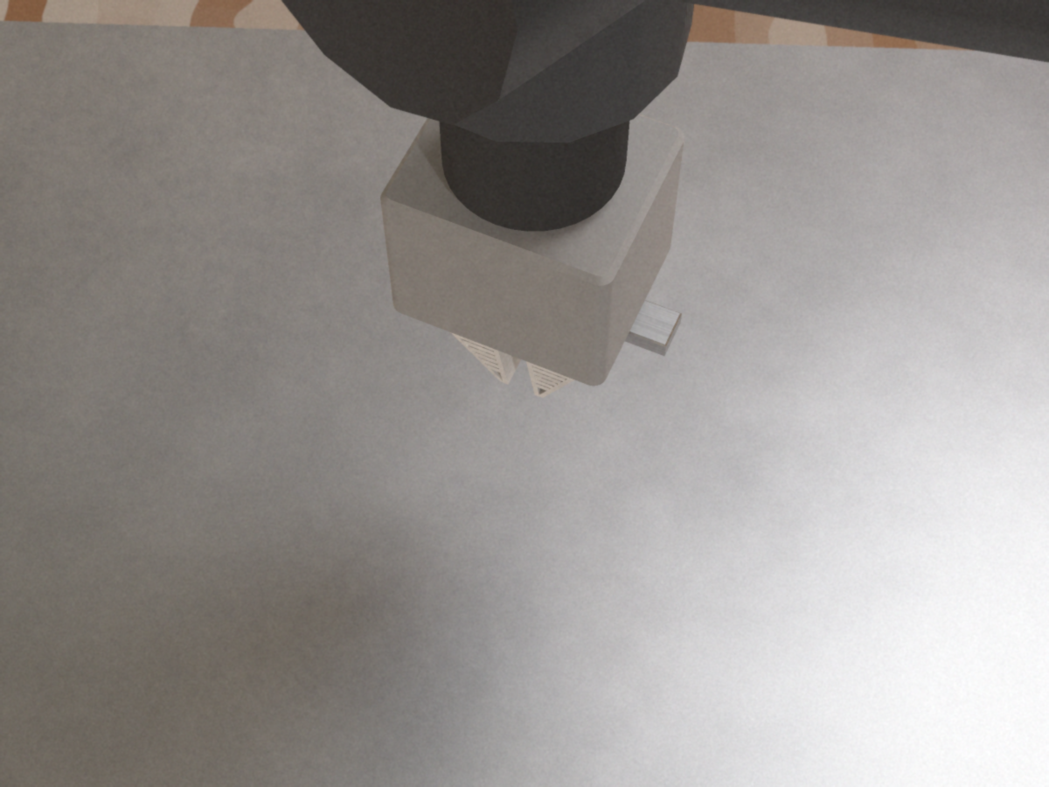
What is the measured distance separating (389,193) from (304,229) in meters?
0.243

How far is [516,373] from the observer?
2.139 feet

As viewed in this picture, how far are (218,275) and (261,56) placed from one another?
0.124 metres

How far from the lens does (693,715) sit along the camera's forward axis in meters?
0.570

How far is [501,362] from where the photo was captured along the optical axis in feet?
1.743

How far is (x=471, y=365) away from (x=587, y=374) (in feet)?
0.574

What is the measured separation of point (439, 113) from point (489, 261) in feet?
0.353

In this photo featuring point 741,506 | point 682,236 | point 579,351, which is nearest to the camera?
point 579,351

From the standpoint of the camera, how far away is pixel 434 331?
0.663 m

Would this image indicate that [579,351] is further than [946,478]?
No

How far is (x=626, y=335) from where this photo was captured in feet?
1.622

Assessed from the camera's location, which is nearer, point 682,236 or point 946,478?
point 946,478

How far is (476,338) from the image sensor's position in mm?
494

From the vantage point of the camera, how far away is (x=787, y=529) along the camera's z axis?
0.613 m

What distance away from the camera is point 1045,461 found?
63.1 centimetres

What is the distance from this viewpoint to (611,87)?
0.384 metres

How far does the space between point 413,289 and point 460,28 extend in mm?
166

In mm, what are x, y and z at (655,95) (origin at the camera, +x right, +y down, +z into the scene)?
(31, -70, 401)

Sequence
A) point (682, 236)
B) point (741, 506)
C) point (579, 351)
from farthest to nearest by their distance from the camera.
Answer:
point (682, 236) > point (741, 506) > point (579, 351)

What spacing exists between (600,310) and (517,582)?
17.1cm

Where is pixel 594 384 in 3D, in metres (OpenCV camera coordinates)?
(0.020, -0.003, 0.487)

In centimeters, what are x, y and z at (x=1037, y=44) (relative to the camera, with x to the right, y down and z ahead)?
(7.9, -5.4, 26.4)

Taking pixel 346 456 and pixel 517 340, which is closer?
pixel 517 340
